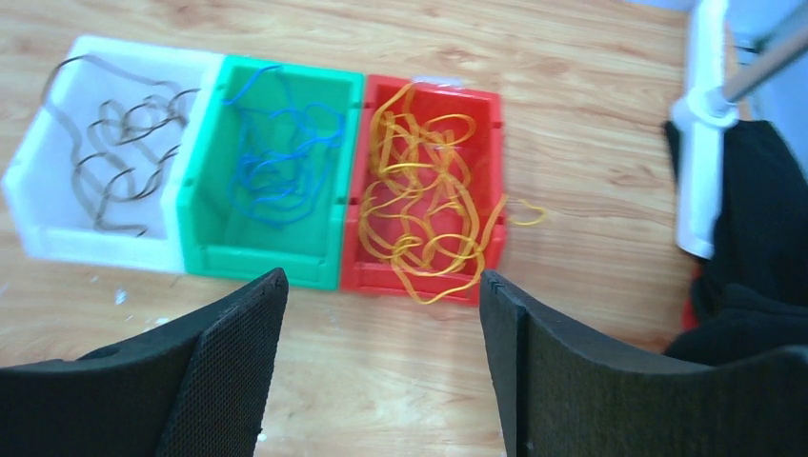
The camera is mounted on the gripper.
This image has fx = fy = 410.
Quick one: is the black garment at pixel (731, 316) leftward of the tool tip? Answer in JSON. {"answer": false}
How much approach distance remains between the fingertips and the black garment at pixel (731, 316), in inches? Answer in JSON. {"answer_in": 0.4}
